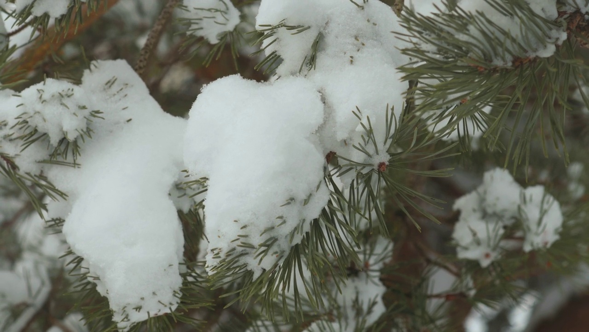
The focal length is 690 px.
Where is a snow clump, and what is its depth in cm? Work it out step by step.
Location: (256, 164)
Endpoints: (253, 81), (258, 274)
Apparent size = √((258 − 253)² + (274 − 81)²) = 193 px
Actual size ≈ 14.0 cm
Depth = focal length × actual size ÷ apparent size = 690 × 14.0 ÷ 193 = 50.1 cm
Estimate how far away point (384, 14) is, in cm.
54.5
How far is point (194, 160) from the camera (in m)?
0.527
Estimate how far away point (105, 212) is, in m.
0.585
